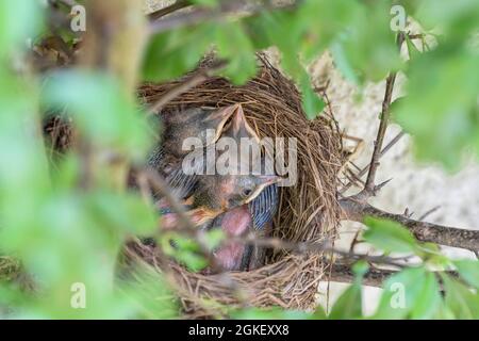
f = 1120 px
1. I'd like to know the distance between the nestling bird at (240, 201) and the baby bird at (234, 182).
1.3cm
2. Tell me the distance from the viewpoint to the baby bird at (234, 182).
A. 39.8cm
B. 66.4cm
B
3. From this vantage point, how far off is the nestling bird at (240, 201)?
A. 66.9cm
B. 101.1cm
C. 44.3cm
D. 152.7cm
A
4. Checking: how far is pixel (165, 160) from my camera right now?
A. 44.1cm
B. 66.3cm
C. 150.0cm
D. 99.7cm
B
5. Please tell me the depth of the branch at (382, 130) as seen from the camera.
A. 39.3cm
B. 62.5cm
B
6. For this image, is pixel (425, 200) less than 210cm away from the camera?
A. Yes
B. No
A
